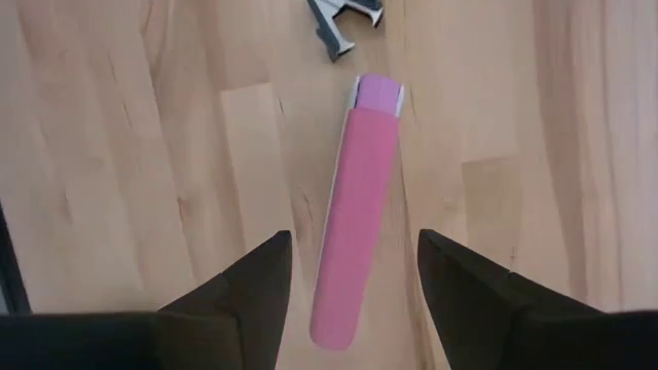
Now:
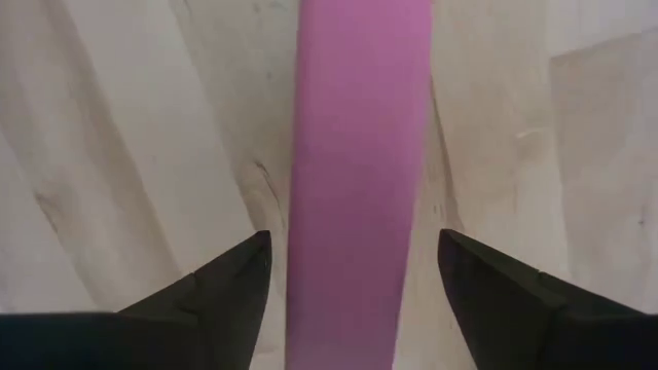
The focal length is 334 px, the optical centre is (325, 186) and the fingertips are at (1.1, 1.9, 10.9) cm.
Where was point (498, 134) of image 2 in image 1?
[434, 198]
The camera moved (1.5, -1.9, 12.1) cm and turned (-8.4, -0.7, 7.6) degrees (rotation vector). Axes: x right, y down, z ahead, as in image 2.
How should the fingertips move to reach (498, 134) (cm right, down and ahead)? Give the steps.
Same point in image 1: (434, 198)
Lens distortion: small
With the camera's turn undone = (434, 198) rotated by (8.4, 0.7, -7.6) degrees = (437, 134)
Disparity in x = 437 - 498 = -61 px
Pixels from centre = 437 - 325 = 112 px
Depth = (focal length × move right - pixels from centre × move ahead) / disparity = (334 × 1.5 - 112 × 12.1) / (-61) = (501 - 1355.2) / (-61) = -854.2 / (-61) = 14.0 cm
Right of the camera = (x - centre x) × depth / focal length = (498 - 325) × 14.0 / 334 = 7.3 cm
Down from the camera = (y - centre y) × depth / focal length = (134 - 186) × 14.0 / 334 = -2.2 cm
From the fingertips = (right, down, depth) - fingertips = (7.3, -2.2, 14.0) - (1.1, 1.9, 10.9) = (6.2, -4.1, 3.1) cm
Between the fingers? no
